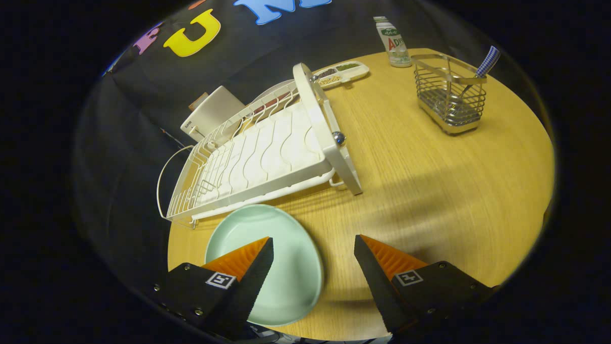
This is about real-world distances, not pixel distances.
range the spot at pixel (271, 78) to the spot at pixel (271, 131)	45 cm
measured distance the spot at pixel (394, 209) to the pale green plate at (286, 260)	14 cm
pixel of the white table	no white table in view
